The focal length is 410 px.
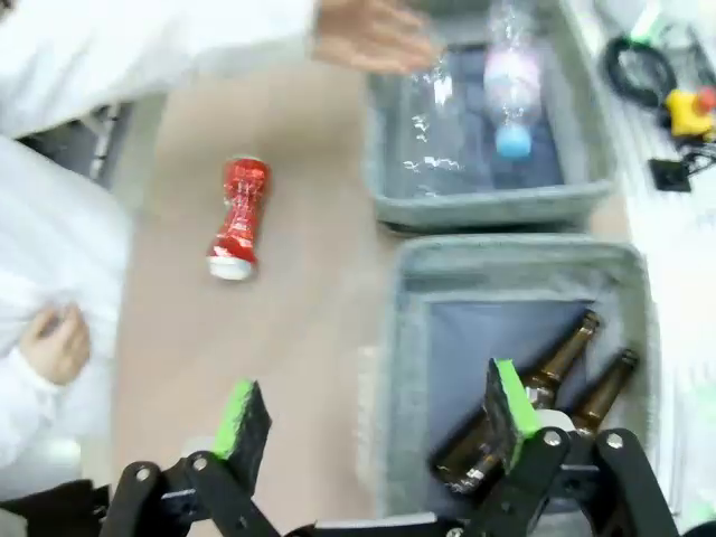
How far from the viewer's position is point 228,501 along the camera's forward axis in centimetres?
8.1

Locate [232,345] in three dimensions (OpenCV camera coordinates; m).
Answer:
(-0.132, 0.074, 0.408)

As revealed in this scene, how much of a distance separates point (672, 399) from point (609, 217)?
0.962 ft

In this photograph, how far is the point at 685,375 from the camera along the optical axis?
424mm

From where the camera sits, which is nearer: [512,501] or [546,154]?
[512,501]

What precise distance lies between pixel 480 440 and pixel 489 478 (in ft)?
0.110

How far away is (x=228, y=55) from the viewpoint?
285 mm

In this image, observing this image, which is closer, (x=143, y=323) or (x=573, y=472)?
(x=573, y=472)

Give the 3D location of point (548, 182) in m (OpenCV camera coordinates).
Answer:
(0.199, -0.096, 0.385)

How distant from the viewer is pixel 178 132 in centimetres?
50.6

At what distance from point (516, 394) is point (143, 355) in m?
0.433

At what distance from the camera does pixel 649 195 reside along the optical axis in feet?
1.641

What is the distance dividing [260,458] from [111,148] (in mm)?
2186

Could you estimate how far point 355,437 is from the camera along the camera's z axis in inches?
14.22

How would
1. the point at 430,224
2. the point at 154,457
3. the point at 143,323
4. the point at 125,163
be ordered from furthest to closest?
the point at 125,163
the point at 143,323
the point at 154,457
the point at 430,224

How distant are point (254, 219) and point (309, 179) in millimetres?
79

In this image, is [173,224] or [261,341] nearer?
[261,341]

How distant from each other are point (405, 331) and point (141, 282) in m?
0.322

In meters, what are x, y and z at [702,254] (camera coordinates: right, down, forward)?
(0.526, -0.031, 0.460)

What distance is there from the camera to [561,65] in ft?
1.252

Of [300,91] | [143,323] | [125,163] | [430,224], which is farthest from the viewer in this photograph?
[125,163]

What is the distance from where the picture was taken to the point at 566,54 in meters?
0.356

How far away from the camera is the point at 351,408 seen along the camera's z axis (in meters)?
0.370
